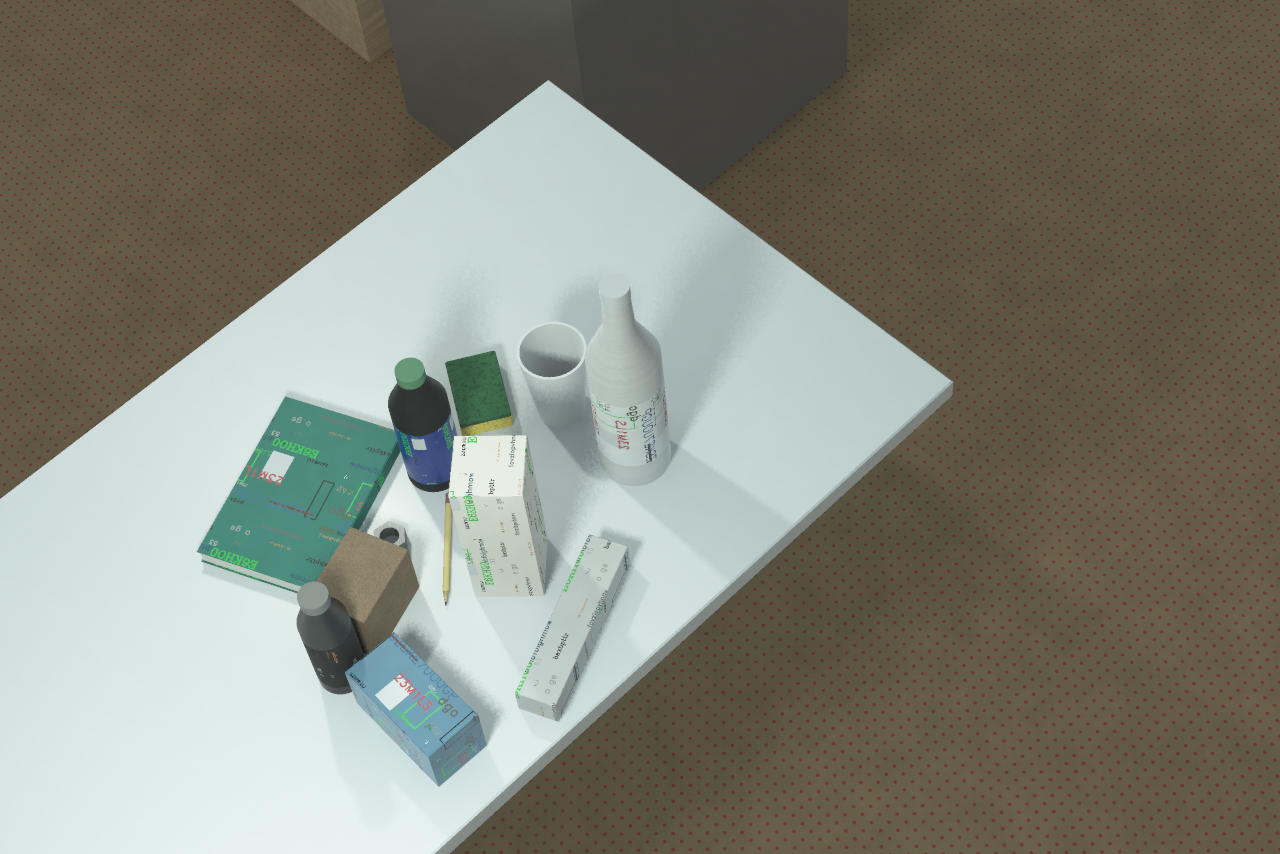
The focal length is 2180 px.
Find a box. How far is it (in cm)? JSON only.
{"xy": [416, 709], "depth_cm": 208.4}
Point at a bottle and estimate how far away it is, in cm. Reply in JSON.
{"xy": [627, 390], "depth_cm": 213.6}
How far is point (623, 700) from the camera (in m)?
3.06
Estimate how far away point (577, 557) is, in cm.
224.4
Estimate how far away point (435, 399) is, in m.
2.19
